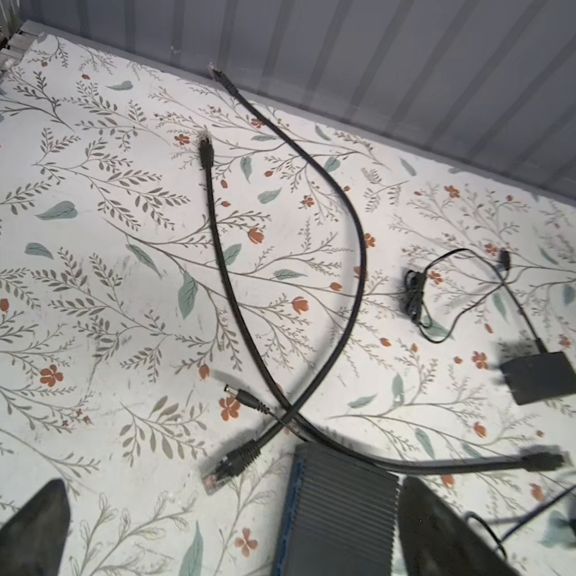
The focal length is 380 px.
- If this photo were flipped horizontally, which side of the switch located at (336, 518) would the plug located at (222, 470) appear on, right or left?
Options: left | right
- right
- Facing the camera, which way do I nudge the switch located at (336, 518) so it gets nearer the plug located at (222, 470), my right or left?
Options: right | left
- right
